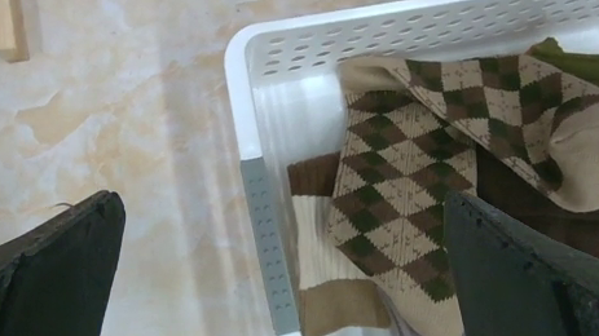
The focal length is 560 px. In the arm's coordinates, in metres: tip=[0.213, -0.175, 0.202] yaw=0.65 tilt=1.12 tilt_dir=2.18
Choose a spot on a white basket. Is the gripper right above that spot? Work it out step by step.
White basket: at (256, 214)
Spot straight below the gripper: (260, 235)
Error right in the picture: about -0.001 m
Error up in the picture: about 0.010 m
Picture right, in the arm's axes = (cos(yaw), sin(yaw)) = (cos(0.65), sin(0.65)) = (0.796, 0.605)
Picture up, in the arm's axes = (-sin(yaw), cos(yaw)) = (-0.605, 0.796)
Move = error right * picture right + error up * picture up = -0.001 * (0.796, 0.605) + 0.010 * (-0.605, 0.796) = (-0.007, 0.007) m
Target = tip + move = (0.213, -0.175) + (-0.007, 0.007) = (0.206, -0.168) m
Length of the move = sqrt((-0.007)^2 + 0.007^2) = 0.010 m
Lined up (within 0.02 m)? 0.010 < 0.02, so yes
